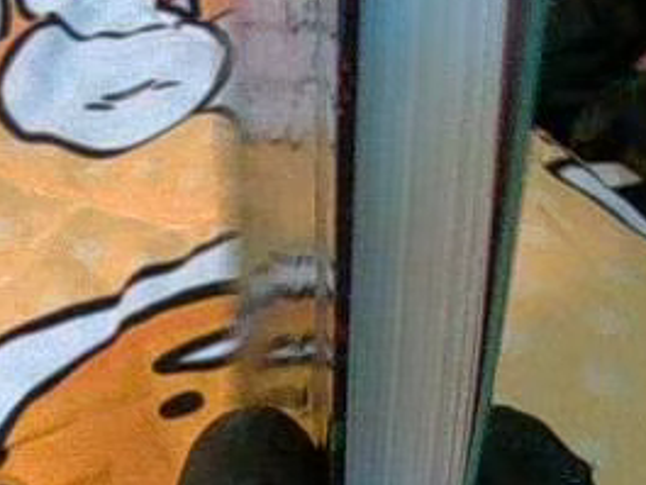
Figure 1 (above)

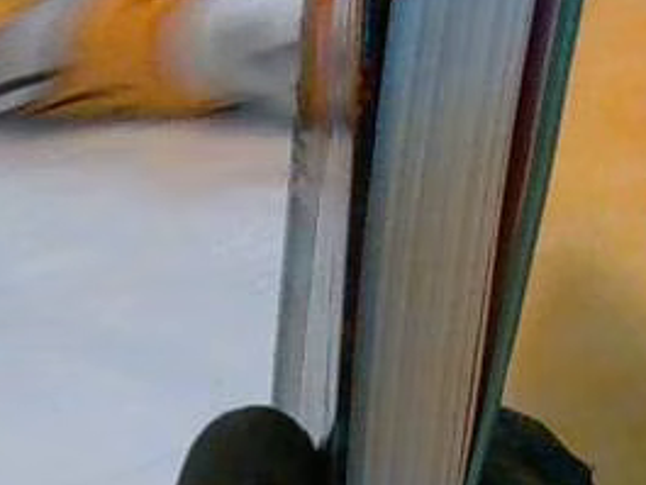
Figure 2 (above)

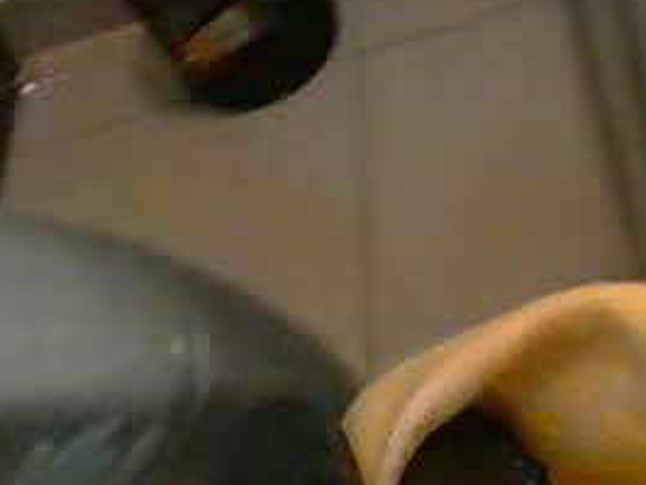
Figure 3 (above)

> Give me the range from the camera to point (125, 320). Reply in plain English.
Point (125, 320) sits 31.7 centimeters from the camera.
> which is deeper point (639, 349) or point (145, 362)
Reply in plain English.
Of point (639, 349) and point (145, 362), the more distant from the viewpoint is point (145, 362).
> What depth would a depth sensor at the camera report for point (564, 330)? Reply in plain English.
The scene depth at point (564, 330) is 7.9 centimeters.
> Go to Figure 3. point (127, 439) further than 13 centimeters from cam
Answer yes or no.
Yes.
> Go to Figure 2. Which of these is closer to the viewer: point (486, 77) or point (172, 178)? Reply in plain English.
Point (486, 77) and point (172, 178) differ in depth, and the closer of them is point (486, 77).
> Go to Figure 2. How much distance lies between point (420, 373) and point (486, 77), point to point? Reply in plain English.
The vector from point (420, 373) to point (486, 77) has a length of 1.9 centimeters.
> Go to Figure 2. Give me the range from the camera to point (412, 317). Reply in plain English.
Point (412, 317) has a depth from the camera of 6.4 centimeters.
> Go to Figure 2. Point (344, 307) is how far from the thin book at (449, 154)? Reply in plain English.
The straight-line distance between the thin book at (449, 154) and point (344, 307) is 1.2 centimeters.
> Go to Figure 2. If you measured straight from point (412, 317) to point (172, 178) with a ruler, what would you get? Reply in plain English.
A string stretched from point (412, 317) to point (172, 178) would measure 43.7 centimeters.
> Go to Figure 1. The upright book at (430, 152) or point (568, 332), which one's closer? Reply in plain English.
Comparing point (568, 332) with the upright book at (430, 152), the nearer to the camera is the upright book at (430, 152).
